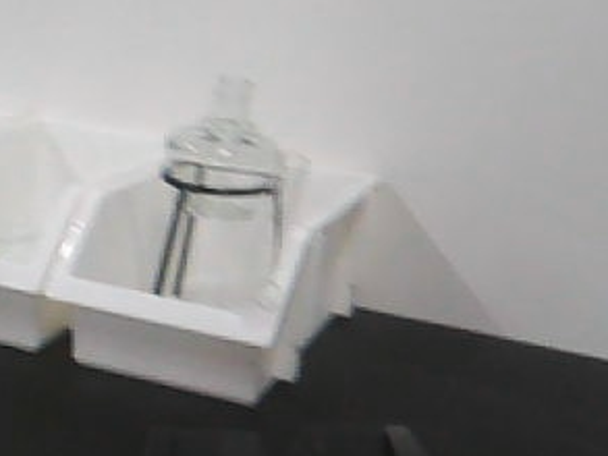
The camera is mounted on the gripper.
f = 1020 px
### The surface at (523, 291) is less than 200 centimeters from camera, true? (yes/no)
Yes

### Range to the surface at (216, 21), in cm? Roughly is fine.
About 80 centimeters

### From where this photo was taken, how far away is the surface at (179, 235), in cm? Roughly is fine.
About 68 centimeters

